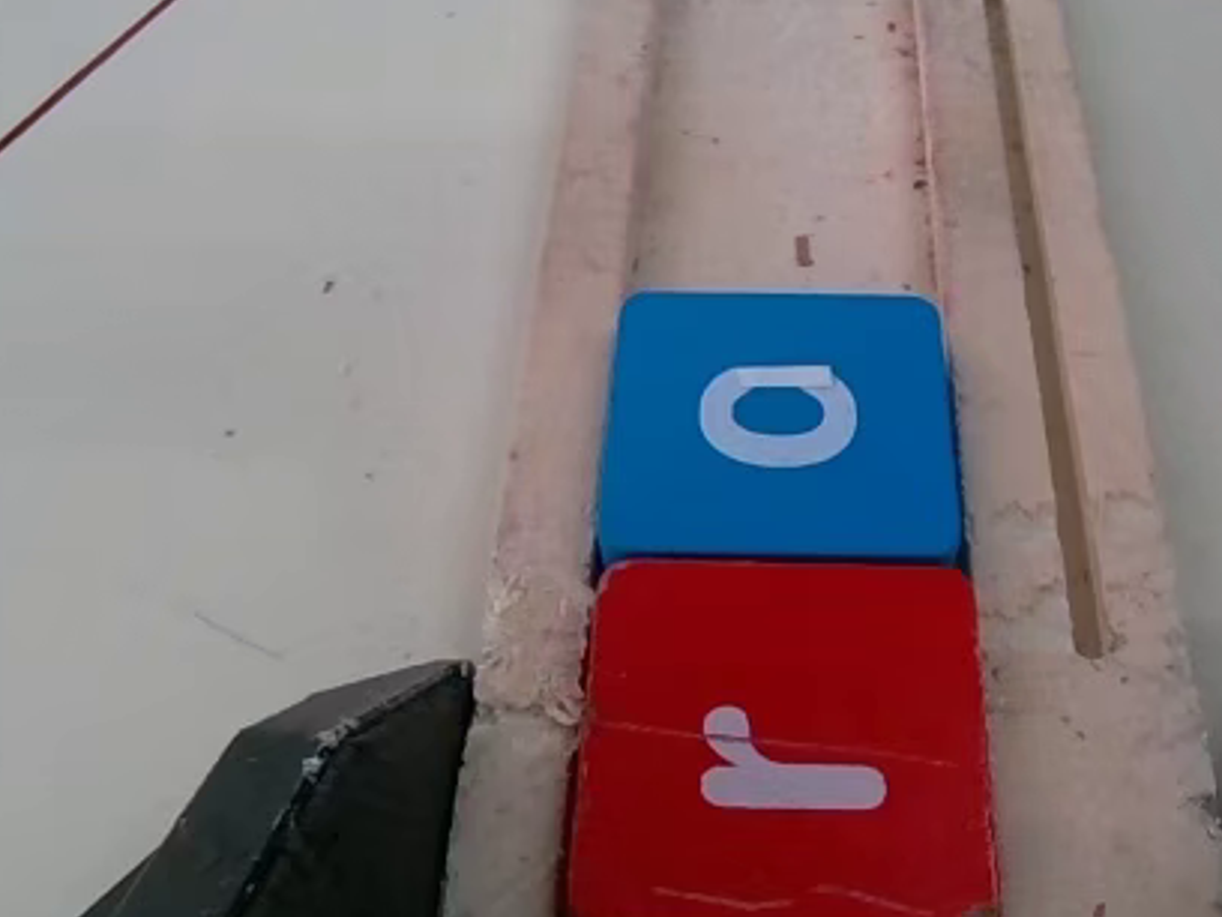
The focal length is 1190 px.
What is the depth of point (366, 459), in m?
0.11
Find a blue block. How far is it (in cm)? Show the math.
Pixel: (780, 424)
Opposite edges: (608, 428), (949, 425)
Span in pixels = √((949 - 608)² + (428 - 425)²) = 341 px
True span ≈ 3.1 cm
Depth = focal length × true span / span in pixels = 1190 × 3.1 / 341 = 10.8 cm
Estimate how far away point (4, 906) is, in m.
0.09
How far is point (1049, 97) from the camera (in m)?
0.14
